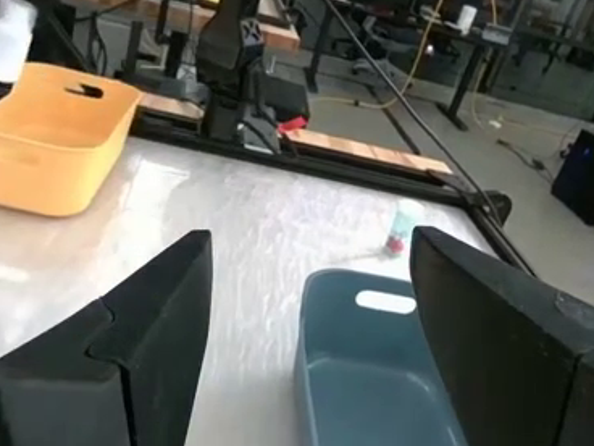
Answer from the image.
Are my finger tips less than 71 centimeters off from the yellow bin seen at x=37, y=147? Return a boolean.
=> True
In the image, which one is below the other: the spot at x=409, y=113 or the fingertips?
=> The fingertips
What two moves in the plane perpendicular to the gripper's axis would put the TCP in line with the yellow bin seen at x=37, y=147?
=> 20.6 centimeters left, 8.1 centimeters down
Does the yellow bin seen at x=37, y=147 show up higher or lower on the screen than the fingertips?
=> Higher
